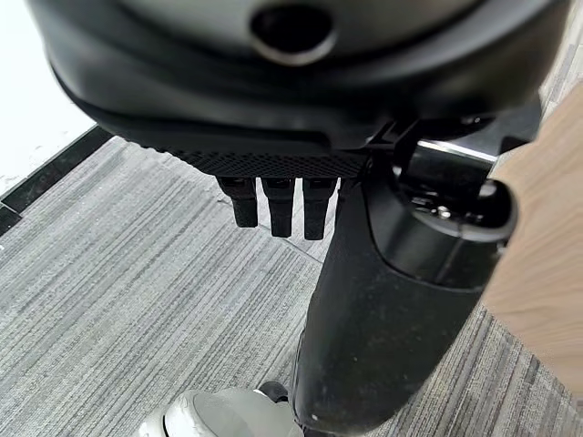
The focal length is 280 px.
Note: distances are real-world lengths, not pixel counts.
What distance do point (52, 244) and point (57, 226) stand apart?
0.134 feet

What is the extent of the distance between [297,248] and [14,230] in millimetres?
597

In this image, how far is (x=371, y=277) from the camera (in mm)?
67

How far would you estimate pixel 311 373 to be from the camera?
0.298 ft

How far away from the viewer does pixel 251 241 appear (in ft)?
1.88

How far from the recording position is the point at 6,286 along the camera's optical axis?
52.5cm

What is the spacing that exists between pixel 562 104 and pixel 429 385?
445 mm

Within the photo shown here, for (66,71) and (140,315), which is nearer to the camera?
(66,71)

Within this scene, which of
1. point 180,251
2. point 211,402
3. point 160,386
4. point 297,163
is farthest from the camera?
point 180,251

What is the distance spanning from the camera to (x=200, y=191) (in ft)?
2.04

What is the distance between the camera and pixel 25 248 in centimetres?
55.8

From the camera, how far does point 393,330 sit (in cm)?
7.1

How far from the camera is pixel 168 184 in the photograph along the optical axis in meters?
0.62

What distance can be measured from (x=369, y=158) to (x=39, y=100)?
33.29 inches

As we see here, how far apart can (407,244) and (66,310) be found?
0.66 metres

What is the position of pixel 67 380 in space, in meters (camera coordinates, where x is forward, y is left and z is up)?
(0.463, 0.399, -0.255)

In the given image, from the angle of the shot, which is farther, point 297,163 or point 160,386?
point 160,386

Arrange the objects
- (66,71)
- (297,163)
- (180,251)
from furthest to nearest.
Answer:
(180,251) → (297,163) → (66,71)

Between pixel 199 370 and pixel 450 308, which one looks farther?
pixel 199 370

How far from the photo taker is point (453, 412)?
45.9 cm

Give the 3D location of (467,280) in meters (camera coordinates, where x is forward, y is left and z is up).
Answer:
(0.061, -0.037, -0.011)

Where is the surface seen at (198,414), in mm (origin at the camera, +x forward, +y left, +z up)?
(184, 70, -124)
